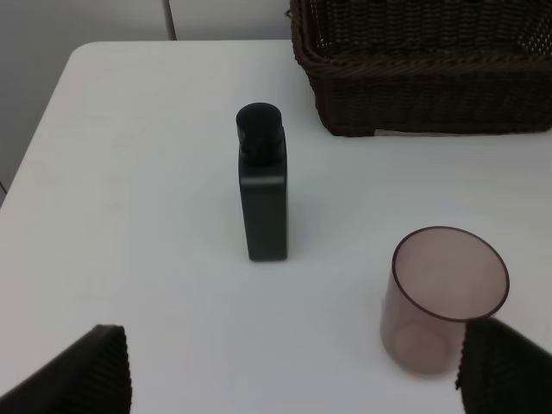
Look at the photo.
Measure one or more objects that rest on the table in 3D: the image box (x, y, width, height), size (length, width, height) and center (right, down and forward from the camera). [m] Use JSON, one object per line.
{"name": "black bottle", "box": [236, 104, 51, 157], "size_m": [0.042, 0.031, 0.137], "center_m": [-0.008, -0.008, 0.392]}

